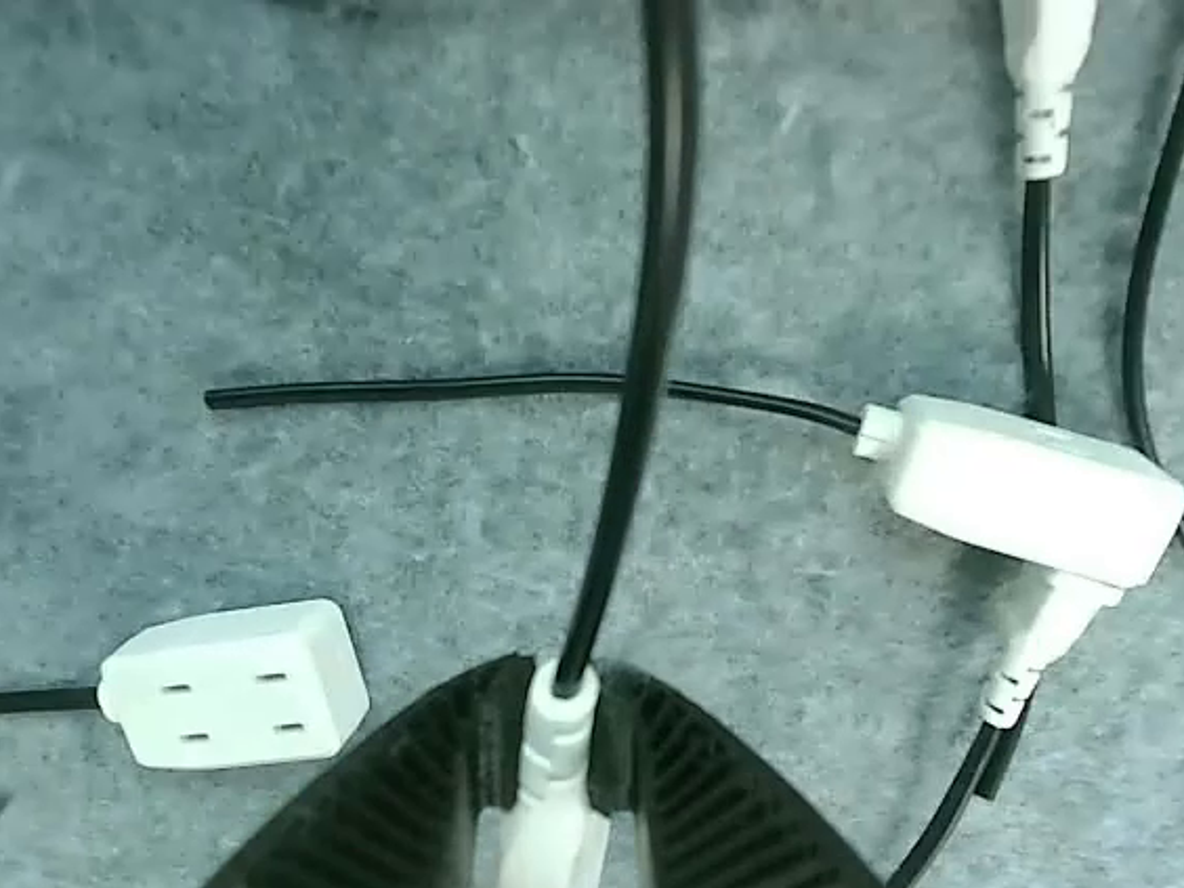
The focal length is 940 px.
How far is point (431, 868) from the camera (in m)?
0.09
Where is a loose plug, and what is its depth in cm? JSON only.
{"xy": [1042, 95], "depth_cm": 15.8}
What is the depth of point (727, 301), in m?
0.18
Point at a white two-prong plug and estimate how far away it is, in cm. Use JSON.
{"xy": [542, 830], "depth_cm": 11.1}
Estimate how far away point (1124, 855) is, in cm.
22.1
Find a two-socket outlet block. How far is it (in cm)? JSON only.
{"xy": [234, 681], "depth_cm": 19.0}
